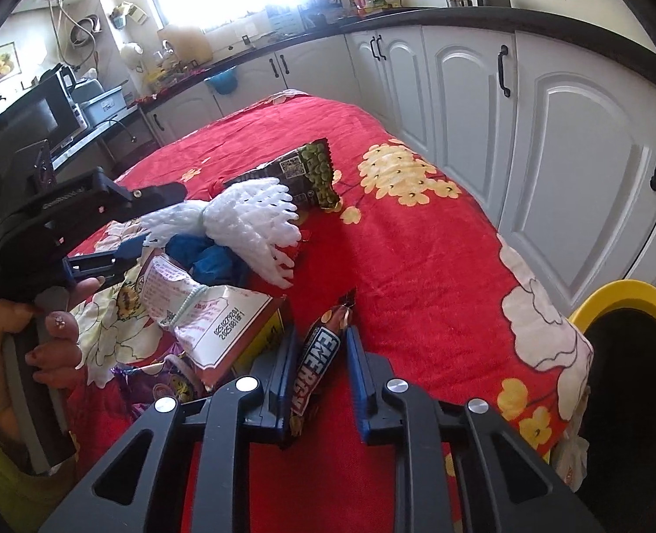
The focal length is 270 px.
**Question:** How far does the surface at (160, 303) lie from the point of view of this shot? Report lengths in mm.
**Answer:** 134 millimeters

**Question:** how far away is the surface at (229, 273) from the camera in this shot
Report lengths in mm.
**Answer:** 146 millimeters

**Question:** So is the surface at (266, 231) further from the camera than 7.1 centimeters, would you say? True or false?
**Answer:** true

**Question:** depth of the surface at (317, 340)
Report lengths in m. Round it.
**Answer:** 0.11 meters

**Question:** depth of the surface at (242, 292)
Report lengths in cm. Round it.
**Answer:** 12 centimeters

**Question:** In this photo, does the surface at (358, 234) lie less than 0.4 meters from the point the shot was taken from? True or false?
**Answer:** true

